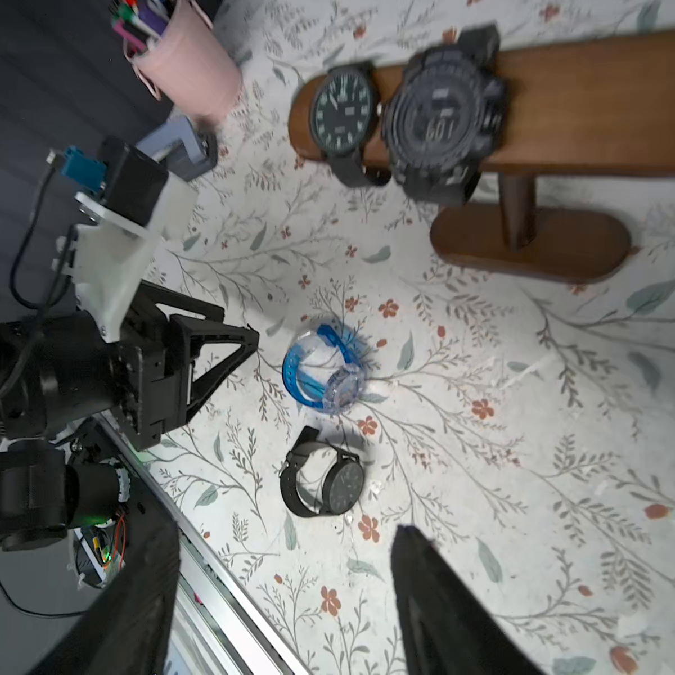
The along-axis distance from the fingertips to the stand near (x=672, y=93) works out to 4 inches.
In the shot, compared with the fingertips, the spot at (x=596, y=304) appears higher.
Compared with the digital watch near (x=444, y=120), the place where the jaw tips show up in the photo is lower.
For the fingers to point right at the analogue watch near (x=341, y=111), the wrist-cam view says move up.
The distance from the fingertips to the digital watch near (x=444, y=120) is 7 inches.
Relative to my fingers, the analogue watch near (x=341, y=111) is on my right.
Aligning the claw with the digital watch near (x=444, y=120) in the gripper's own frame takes 3 inches to the right and 4 inches up.
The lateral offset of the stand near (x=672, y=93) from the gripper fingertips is 5 inches to the right.
